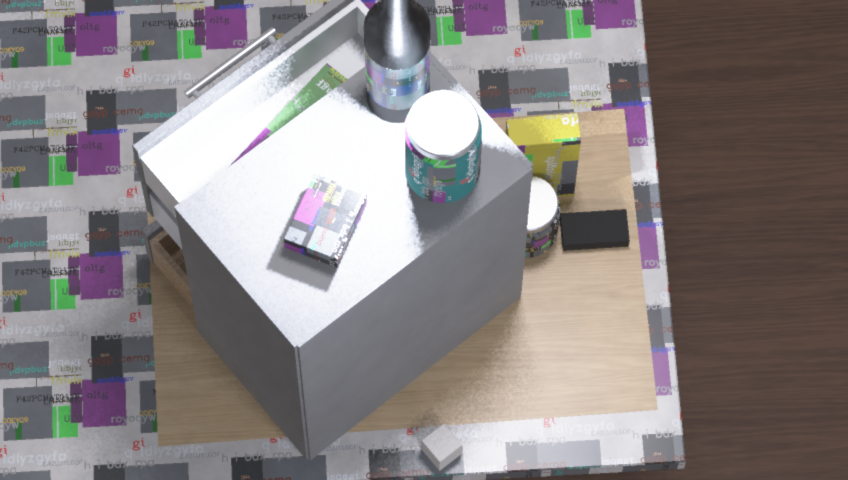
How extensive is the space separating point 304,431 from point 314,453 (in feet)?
0.33

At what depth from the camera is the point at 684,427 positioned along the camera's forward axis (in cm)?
474.8

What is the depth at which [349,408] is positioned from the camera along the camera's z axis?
3.83 m

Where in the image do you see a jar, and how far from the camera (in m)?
(442,147), 3.444 m

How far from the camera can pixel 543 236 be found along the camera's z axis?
3.93 meters

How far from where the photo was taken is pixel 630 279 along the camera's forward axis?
398.6 centimetres

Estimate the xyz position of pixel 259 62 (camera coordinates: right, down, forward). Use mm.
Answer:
(-198, -213, 3645)

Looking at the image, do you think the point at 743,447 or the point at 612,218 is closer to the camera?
the point at 612,218

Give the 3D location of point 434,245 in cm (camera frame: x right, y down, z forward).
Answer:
(1.2, 0.6, 355.2)

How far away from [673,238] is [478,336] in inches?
38.46

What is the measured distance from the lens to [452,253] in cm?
362.4

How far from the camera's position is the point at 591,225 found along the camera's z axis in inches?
157.14

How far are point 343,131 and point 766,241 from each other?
4.676ft

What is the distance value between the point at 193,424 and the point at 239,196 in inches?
17.85

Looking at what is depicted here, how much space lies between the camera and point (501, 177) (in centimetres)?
357.9

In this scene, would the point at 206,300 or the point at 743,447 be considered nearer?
the point at 206,300

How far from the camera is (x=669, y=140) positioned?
16.178 feet
